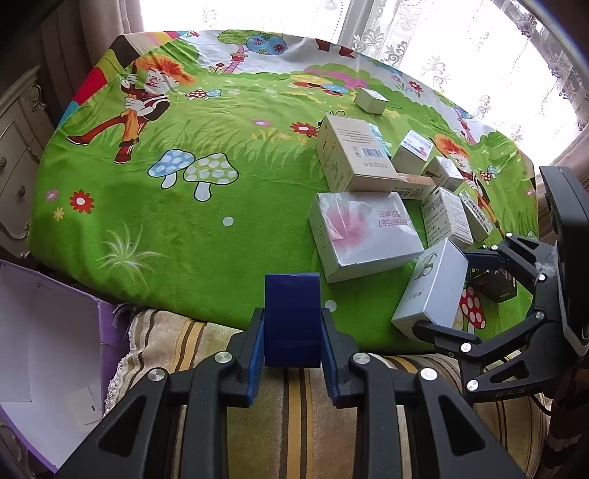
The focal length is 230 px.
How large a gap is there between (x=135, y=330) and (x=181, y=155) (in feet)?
0.618

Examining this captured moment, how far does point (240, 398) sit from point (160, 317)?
11.7cm

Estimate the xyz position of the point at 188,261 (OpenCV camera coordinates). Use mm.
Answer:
(-83, 6, 172)

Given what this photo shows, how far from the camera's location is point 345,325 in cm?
17.3

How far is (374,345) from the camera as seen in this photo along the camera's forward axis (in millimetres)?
172

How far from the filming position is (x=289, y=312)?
0.357 feet

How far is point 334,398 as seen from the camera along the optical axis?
66mm

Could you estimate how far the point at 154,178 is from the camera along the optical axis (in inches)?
7.77

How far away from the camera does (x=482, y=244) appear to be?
24.5 centimetres

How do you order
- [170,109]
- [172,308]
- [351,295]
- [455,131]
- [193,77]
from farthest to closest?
[455,131], [193,77], [170,109], [351,295], [172,308]

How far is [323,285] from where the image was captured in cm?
18.4

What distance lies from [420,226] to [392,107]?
312 mm

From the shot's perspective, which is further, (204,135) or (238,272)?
(204,135)

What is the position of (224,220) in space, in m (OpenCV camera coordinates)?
(-0.058, -0.030, 0.192)

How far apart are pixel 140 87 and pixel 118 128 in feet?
0.318

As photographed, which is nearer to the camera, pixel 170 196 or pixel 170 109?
pixel 170 196

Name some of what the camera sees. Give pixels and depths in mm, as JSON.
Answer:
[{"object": "purple open box", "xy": [107, 324], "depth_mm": 138}, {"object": "dark blue block", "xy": [291, 320], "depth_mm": 108}]

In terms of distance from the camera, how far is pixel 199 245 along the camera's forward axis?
0.179 meters
